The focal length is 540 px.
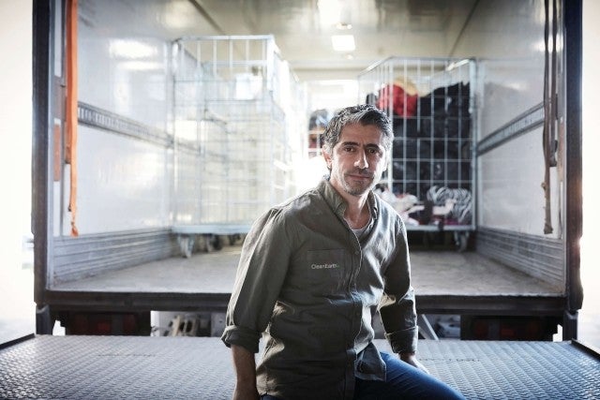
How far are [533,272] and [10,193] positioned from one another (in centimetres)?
808

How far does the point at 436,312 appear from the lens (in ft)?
10.0

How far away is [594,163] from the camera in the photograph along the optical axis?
7172mm

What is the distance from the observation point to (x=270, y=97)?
5664 millimetres

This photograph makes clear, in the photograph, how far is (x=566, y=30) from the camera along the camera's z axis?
2.98m

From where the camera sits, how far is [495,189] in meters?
5.55

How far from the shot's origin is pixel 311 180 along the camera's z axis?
27.7 ft

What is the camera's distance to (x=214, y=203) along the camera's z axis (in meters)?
6.29

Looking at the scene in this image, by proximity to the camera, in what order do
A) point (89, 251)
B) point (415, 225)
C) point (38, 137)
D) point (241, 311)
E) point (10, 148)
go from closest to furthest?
point (241, 311) < point (38, 137) < point (89, 251) < point (415, 225) < point (10, 148)

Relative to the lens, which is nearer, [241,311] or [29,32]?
[241,311]

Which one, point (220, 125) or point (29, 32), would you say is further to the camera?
point (29, 32)

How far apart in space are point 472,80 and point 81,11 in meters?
4.52

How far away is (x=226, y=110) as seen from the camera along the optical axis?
668cm

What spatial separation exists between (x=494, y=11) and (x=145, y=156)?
396 cm

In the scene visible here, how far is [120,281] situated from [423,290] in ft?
6.52

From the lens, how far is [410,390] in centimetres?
187

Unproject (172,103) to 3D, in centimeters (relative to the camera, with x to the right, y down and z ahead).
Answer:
(-141, -107, 600)

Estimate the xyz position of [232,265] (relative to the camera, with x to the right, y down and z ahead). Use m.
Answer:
(-0.61, 0.59, 4.83)

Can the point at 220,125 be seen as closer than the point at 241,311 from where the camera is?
No

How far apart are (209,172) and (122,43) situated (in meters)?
1.83

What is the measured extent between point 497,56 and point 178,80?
343 centimetres

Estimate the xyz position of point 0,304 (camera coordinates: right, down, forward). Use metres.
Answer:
(-3.75, 1.31, 6.77)

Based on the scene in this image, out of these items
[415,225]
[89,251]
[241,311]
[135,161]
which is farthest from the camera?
[415,225]
